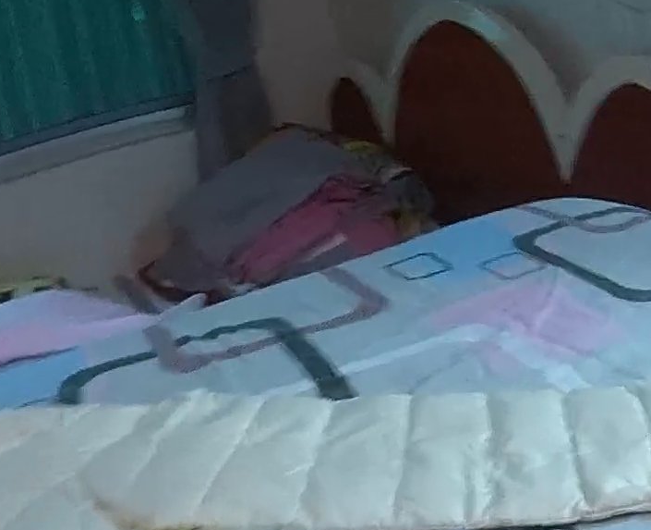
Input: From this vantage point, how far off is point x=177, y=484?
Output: 43 cm.
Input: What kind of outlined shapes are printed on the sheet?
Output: The sheet is printed with outlined rectangles that have rounded corners.
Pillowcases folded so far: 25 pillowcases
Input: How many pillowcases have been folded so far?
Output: So far, 25 pillowcases have been folded.
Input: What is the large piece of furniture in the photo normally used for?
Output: It is normally used for sleeping or resting.
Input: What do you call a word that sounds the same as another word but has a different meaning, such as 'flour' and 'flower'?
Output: It is called a homophone.
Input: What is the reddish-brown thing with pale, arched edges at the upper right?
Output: It is a headboard.
